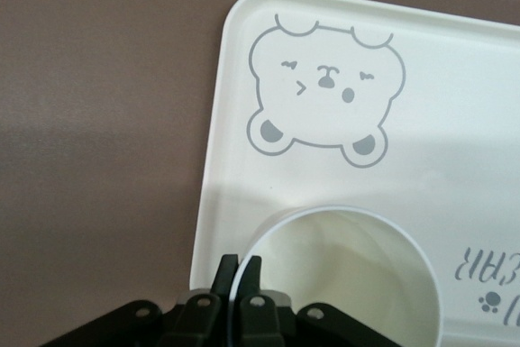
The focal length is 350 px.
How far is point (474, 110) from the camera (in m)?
0.24
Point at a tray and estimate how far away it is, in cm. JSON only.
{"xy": [404, 114], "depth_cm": 23.2}
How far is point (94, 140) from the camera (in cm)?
22.4
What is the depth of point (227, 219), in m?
0.23
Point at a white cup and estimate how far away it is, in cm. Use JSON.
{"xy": [342, 256], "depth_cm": 20.6}
